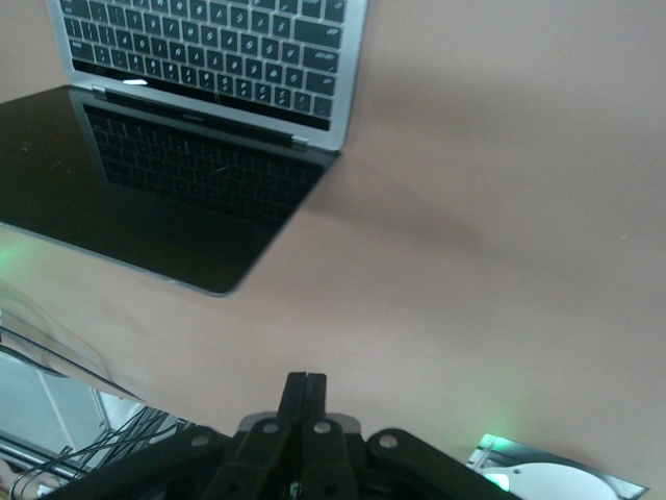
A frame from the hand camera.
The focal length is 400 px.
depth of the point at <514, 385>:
46.4 centimeters
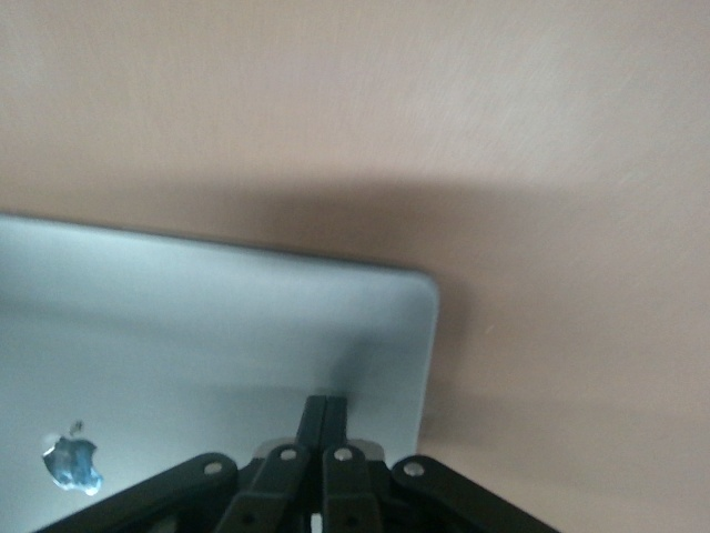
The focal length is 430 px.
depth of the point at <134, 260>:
16.8 centimeters
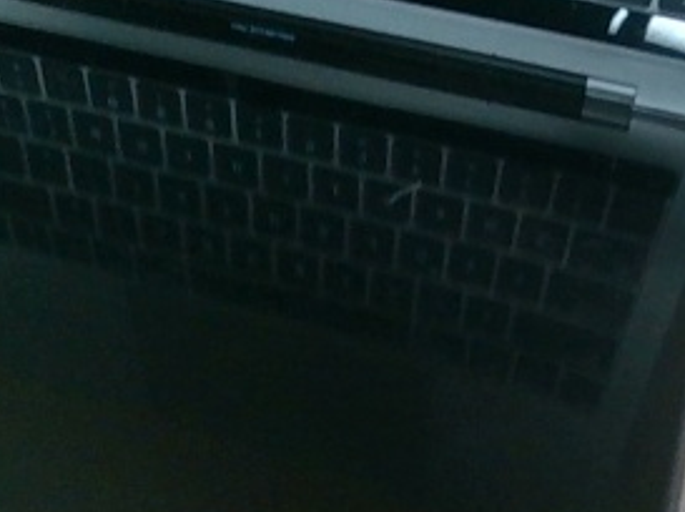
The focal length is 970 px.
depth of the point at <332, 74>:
28.9 centimeters
